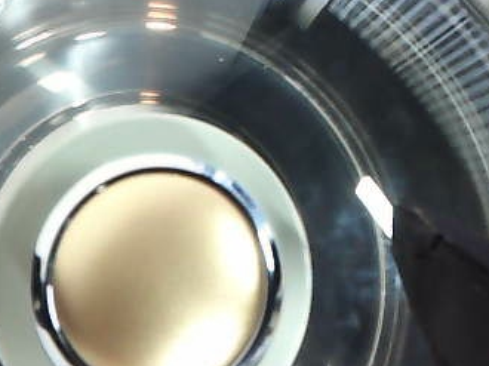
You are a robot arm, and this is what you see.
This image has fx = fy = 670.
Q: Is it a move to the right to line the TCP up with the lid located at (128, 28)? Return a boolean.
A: false
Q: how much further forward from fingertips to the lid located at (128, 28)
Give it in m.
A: 0.107 m
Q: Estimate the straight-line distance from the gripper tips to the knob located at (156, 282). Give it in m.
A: 0.010 m
